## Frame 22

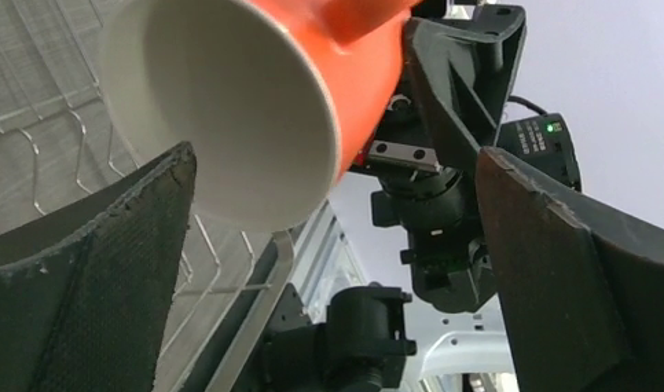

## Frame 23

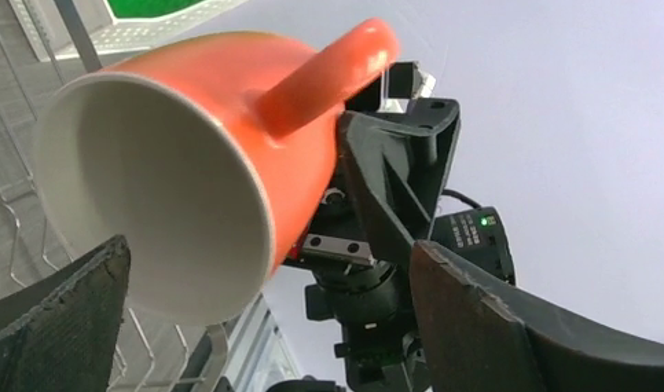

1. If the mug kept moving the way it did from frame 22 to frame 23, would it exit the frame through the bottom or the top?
the bottom
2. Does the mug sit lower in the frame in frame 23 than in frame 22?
yes
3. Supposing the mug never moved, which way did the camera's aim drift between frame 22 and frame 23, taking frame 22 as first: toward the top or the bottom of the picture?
the top
